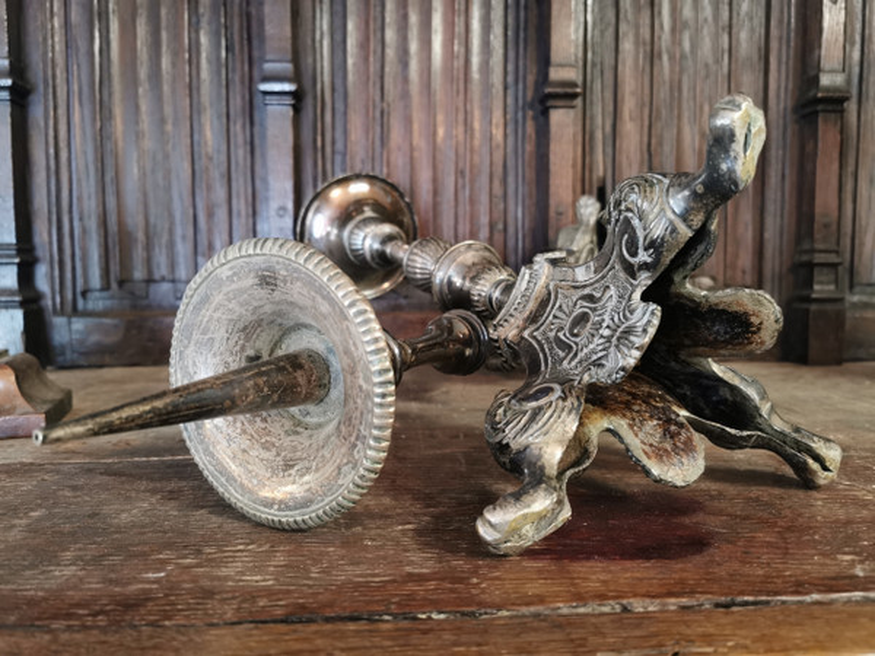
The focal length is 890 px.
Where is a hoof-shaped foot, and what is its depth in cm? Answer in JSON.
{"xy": [522, 518], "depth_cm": 27.6}
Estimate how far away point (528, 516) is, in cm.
27.7
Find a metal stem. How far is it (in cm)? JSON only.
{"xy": [209, 397], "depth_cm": 28.6}
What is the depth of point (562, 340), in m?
0.344
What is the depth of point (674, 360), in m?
0.352
